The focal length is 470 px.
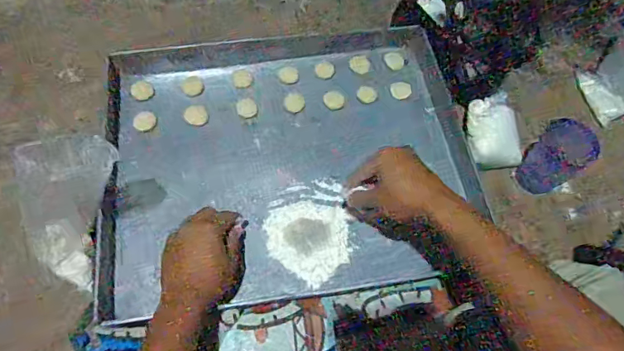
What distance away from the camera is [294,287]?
612 millimetres

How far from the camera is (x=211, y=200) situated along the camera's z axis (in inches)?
26.55

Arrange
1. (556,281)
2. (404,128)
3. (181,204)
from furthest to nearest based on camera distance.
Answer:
1. (404,128)
2. (181,204)
3. (556,281)

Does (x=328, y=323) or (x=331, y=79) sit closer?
(x=328, y=323)

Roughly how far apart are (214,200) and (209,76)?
0.22 metres

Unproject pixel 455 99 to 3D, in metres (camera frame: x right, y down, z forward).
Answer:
(0.224, -0.118, 0.735)

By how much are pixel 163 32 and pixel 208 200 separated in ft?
1.26

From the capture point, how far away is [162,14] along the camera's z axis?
0.87 m

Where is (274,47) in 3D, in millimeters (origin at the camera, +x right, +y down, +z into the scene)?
(-65, -220, 808)

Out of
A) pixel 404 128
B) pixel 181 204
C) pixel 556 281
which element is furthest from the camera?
pixel 404 128

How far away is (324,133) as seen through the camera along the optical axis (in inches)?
29.06

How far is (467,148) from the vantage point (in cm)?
70.0

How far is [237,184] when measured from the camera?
69.3 cm

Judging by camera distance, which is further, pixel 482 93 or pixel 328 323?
pixel 482 93

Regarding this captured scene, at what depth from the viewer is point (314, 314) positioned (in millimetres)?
600

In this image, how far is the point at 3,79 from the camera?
0.70m

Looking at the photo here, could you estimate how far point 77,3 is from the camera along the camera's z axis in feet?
2.62

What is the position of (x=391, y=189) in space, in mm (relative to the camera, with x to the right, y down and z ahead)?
(112, 20, 661)

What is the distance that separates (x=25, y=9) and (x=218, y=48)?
0.30m

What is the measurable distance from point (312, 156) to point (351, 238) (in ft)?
0.47

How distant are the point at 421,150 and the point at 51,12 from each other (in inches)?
25.15

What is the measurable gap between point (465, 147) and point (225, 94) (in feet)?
1.26
